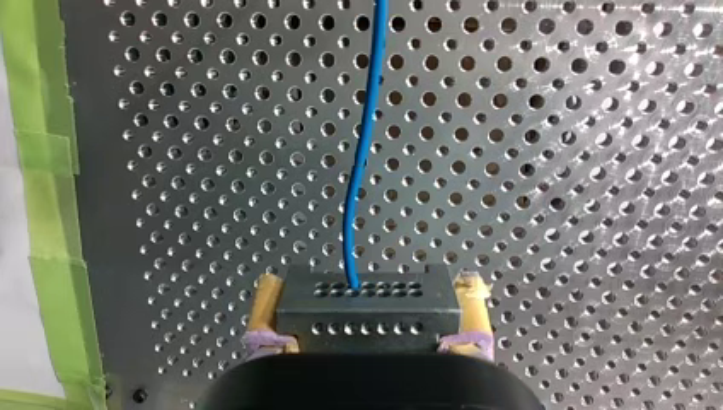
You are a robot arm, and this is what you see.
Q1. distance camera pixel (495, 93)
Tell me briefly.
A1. Around 29.5 cm.

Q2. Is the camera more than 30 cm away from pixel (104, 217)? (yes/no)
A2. Yes.

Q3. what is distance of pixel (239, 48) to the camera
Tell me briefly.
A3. 30.4 cm from the camera.

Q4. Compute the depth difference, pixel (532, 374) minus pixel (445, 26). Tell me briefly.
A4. Approximately 7.3 cm.

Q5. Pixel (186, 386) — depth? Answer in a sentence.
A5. It's roughly 39.7 cm from the lens.

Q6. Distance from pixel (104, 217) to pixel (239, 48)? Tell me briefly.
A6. Looks like 15.3 cm.

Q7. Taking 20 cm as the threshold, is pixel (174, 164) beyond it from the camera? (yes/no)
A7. Yes.

